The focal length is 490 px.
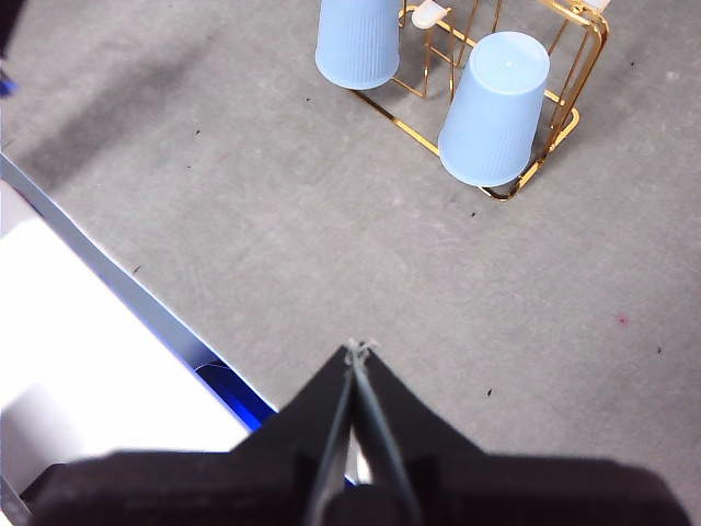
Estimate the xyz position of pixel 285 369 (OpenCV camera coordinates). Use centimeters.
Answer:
(-6.5, 9.6, 43.7)

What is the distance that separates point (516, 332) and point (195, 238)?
31.4cm

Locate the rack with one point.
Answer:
[570, 110]

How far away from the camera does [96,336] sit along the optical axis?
0.458 m

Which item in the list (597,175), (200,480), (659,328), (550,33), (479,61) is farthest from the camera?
(550,33)

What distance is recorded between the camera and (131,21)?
0.575m

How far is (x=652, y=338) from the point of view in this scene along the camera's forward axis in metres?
0.427

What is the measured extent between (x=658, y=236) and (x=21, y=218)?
2.037 feet

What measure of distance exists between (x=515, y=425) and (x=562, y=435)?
3.8 centimetres

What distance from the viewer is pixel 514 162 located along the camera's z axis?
0.414 metres

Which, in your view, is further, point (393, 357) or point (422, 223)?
point (422, 223)

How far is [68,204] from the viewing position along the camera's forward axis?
502 mm

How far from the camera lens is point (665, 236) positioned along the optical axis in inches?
17.91

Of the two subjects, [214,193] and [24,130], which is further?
[24,130]

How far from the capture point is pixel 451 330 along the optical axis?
17.36 inches

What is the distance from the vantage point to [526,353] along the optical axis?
430 mm

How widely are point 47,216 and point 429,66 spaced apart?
426 millimetres

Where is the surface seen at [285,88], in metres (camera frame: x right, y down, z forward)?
(-0.080, -0.187, 0.533)
